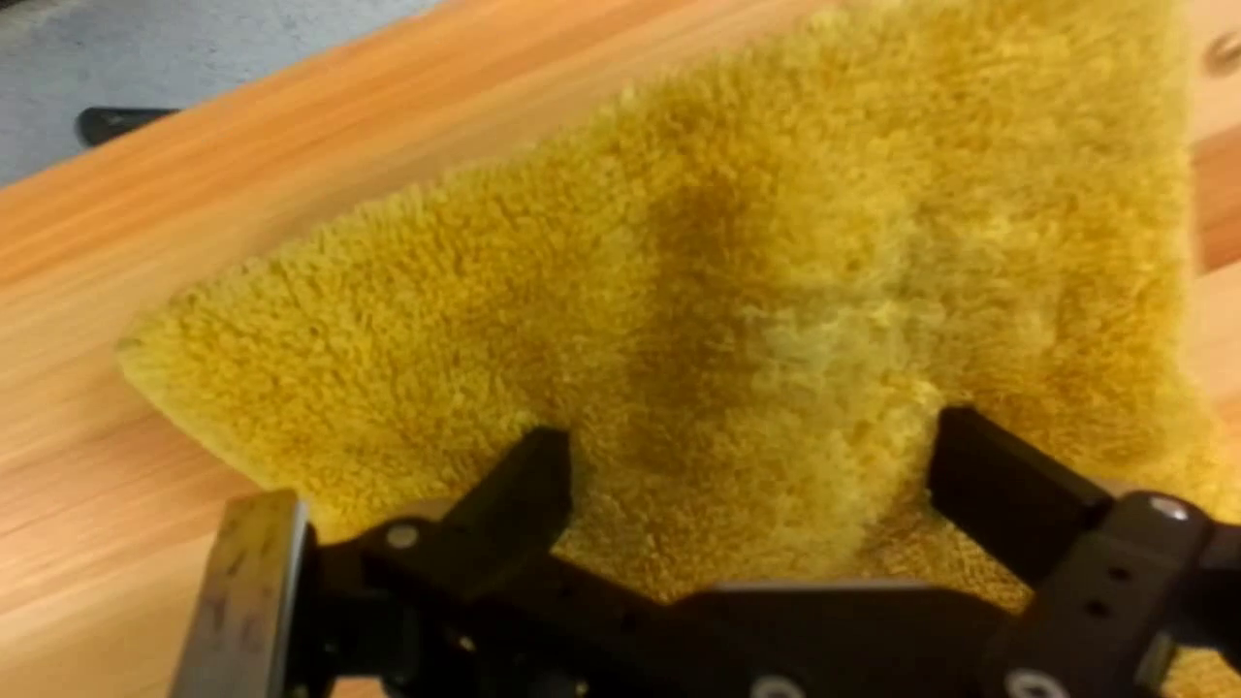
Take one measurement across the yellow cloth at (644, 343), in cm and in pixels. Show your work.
True span: about 20.2 cm
Endpoints: (154, 405), (1184, 276)
Span in the image = sqrt((1184 - 154)^2 + (405 - 276)^2) = 1038 px
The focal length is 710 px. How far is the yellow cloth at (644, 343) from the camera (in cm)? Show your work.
Depth = focal length * true span / span in the image = 710 * 20.2 / 1038 = 13.8 cm
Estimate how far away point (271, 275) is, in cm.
13.3
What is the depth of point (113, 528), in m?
0.152
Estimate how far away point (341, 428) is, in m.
0.142
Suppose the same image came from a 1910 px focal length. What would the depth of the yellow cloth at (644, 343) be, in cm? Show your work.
Depth = focal length * true span / span in the image = 1910 * 20.2 / 1038 = 37.2 cm
